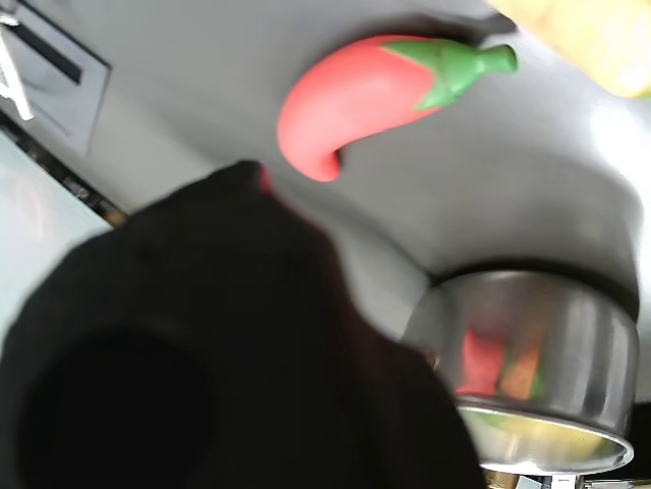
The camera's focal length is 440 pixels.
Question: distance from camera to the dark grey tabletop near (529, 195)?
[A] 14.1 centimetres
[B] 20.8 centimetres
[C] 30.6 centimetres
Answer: B

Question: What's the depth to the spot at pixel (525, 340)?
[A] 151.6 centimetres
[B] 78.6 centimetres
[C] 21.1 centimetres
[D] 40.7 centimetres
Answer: C

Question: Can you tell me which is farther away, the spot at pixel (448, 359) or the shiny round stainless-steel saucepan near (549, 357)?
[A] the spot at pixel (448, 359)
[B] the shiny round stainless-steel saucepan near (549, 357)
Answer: A

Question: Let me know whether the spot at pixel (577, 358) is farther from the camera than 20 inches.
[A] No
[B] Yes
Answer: A

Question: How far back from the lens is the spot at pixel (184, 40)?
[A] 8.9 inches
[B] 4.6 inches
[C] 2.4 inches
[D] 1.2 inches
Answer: A

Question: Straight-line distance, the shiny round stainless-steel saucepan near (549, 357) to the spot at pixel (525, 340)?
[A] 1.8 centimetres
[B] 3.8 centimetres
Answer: A

